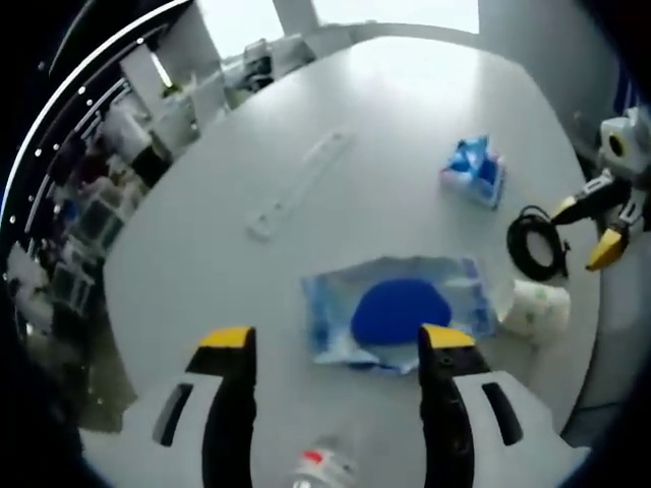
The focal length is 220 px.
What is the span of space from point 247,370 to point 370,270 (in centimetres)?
18.8

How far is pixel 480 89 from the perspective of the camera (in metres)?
0.459

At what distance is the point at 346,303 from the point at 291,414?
153 mm

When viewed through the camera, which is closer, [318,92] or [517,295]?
[517,295]

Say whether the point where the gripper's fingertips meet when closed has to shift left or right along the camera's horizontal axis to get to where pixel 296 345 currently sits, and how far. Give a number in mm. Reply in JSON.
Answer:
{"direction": "left", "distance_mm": 43}

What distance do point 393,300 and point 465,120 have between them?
44.8 cm

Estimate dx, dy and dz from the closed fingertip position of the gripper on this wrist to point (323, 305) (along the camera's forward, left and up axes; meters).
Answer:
(0.103, 0.010, -0.021)

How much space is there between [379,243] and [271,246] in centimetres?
15.5

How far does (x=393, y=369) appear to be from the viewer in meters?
0.192

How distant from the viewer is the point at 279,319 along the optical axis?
0.821 feet

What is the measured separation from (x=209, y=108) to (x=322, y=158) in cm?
120.7

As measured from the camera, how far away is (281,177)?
38.3cm

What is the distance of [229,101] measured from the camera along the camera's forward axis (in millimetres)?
1900

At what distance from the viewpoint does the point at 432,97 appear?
0.454 metres

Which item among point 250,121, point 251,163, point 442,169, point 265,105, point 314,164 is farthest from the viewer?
point 265,105

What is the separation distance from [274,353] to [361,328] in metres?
0.112

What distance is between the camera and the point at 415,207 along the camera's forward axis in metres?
0.292

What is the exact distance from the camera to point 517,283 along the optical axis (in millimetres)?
167

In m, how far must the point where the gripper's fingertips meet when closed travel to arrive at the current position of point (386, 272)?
0.130

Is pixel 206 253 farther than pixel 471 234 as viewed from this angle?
Yes

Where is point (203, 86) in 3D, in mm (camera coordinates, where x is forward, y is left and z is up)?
(895, 805, 935)

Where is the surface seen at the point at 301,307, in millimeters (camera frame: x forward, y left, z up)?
(253, 41, -83)

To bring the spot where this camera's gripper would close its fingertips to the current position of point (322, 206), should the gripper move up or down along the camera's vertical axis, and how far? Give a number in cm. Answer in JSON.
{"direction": "up", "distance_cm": 10.0}

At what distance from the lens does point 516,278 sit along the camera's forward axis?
206mm

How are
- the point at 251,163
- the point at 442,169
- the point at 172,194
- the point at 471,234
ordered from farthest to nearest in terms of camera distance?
the point at 172,194 → the point at 251,163 → the point at 442,169 → the point at 471,234

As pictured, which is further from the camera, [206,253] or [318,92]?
[318,92]

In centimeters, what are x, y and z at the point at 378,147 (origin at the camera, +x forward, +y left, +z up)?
(37.3, -8.1, 17.0)
